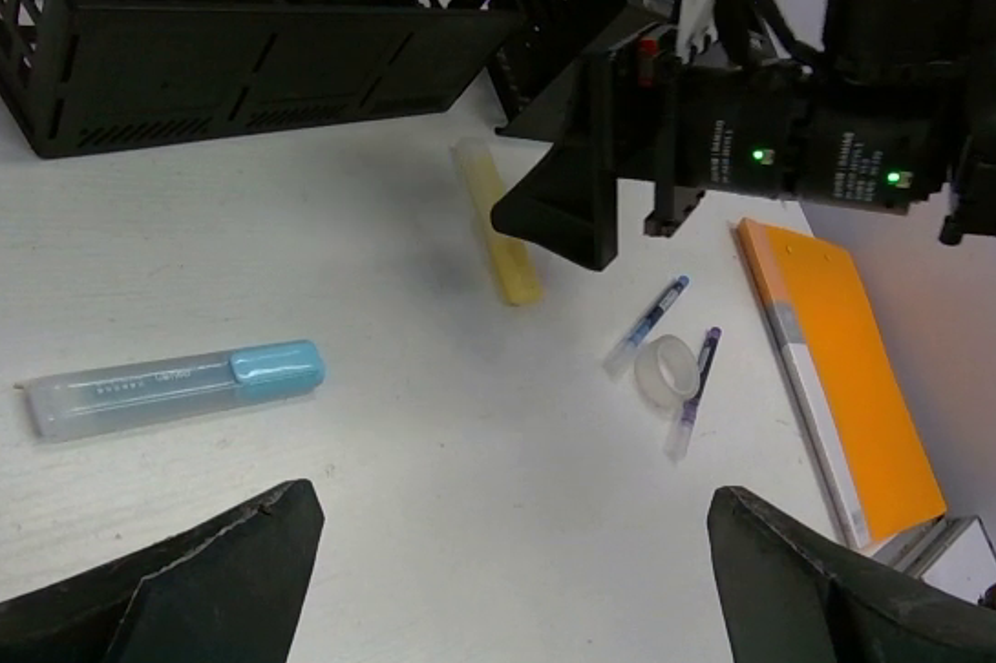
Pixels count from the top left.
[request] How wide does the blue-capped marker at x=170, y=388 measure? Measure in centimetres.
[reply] approx. 2.4 cm
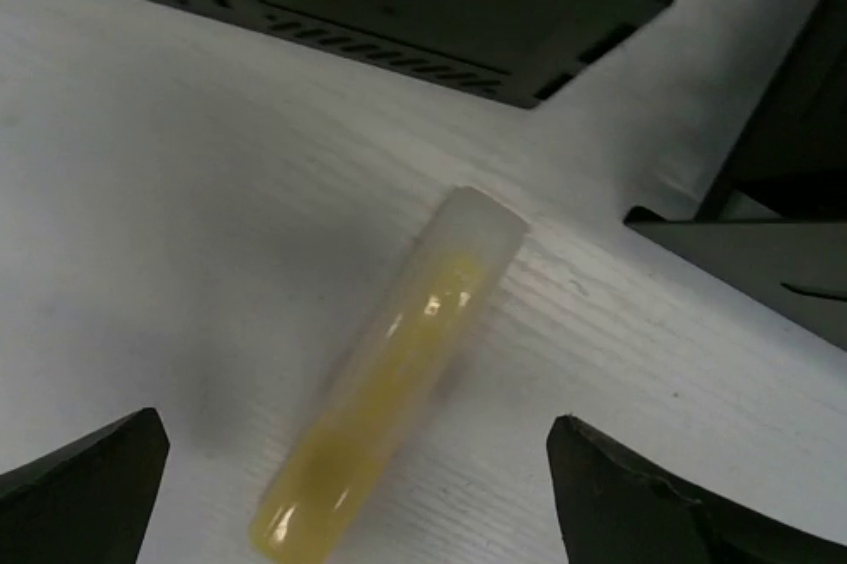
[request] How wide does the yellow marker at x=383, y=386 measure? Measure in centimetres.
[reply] approx. 2.4 cm
